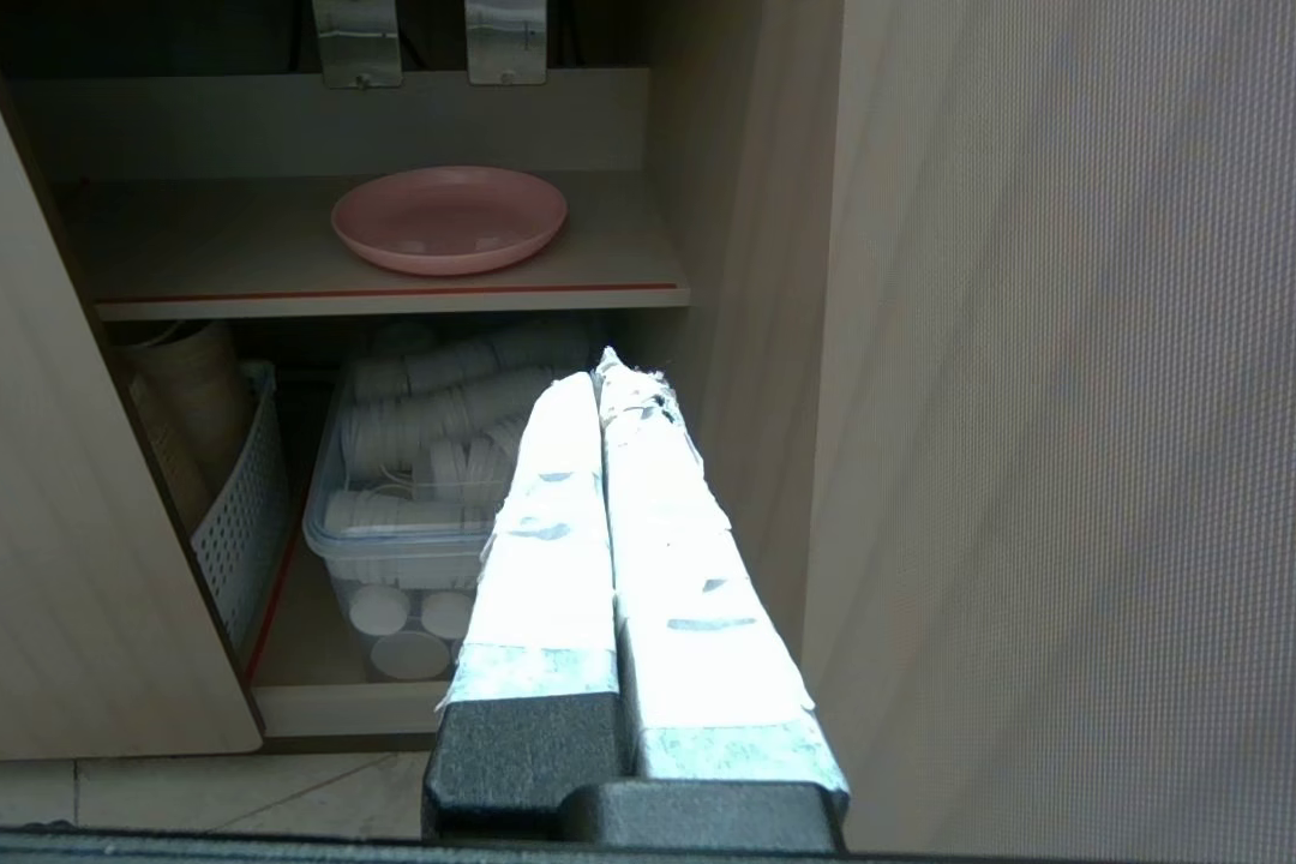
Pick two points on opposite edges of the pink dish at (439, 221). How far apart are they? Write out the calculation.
True size ≈ 19.8 cm
Edges: (335, 231), (568, 210)
Apparent size = √((568 − 335)² + (231 − 210)²) = 234 px
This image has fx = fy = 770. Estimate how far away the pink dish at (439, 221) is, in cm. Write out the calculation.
Distance = focal length × true size ÷ apparent size = 770 × 19.8 ÷ 234 = 65.2 cm
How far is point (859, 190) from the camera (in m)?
0.323
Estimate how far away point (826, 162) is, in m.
0.346
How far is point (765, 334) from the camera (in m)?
0.435
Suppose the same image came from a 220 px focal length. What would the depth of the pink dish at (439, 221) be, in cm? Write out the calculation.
Distance = focal length × true size ÷ apparent size = 220 × 19.8 ÷ 234 = 18.6 cm
